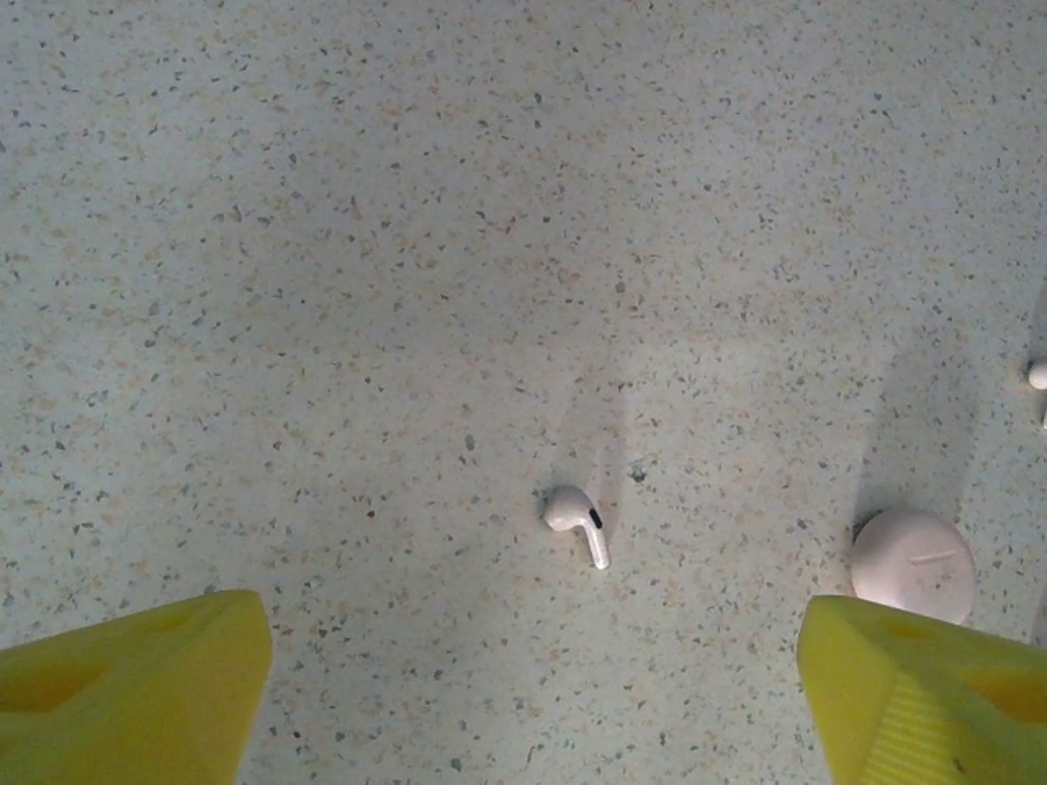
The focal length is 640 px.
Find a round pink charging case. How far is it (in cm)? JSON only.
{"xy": [910, 563], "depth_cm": 23.7}
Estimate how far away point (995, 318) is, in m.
0.29
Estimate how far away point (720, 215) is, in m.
0.27
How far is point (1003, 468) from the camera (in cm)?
28.1
